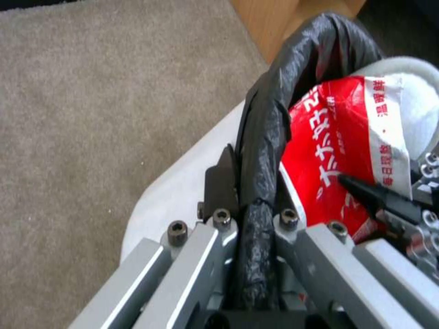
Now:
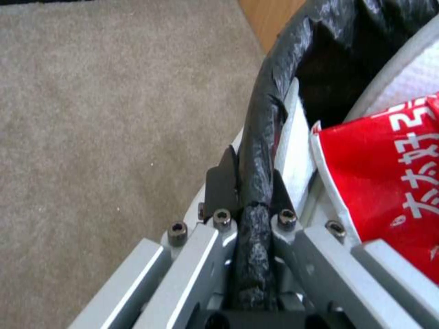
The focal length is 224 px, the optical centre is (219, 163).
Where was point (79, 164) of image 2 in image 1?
[68, 170]
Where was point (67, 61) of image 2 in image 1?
[51, 66]
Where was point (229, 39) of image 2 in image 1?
[216, 30]
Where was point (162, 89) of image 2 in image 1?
[149, 86]
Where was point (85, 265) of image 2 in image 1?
[79, 270]
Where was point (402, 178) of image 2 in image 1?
moved
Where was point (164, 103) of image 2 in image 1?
[152, 100]
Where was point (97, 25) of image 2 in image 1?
[80, 27]
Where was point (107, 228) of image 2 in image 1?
[99, 231]
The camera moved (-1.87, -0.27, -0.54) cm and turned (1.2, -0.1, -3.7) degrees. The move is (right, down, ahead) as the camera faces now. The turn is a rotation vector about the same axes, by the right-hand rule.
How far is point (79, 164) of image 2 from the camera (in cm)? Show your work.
Match in image 1: (68, 170)
Lens distortion: small
Without the rotation = (68, 170) rotated by (-1.2, 0.1, 3.7) degrees = (68, 165)
Parallax in x = 68 - 79 = -11 px
Pixels from centre = 68 - 219 = -151 px
Depth = (focal length * move right - pixels from centre * move ahead) / parallax = (224 * (-1.87) - (-151) * (-0.54)) / (-11) = (-418.88 - 81.54) / (-11) = -500.42 / (-11) = 45.5 cm
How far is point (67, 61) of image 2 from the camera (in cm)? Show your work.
Match in image 1: (51, 66)
Lens distortion: small, but non-square pixels can throw off triangulation
Depth ~ 51.7 cm
